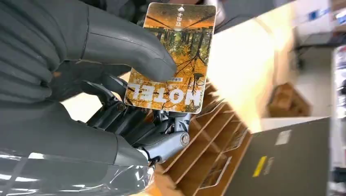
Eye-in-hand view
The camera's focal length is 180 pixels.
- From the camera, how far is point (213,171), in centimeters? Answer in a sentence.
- Point (213,171) sits 27.4 centimeters from the camera.
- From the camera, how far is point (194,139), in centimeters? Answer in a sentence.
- Point (194,139) sits 30.9 centimeters from the camera.
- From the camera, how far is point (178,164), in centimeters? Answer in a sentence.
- Point (178,164) sits 27.4 centimeters from the camera.
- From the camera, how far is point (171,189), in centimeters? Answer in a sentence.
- Point (171,189) sits 24.4 centimeters from the camera.
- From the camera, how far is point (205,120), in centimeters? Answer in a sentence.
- Point (205,120) sits 32.9 centimeters from the camera.
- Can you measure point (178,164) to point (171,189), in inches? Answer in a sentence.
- The direct distance between point (178,164) and point (171,189) works out to 1.6 inches.
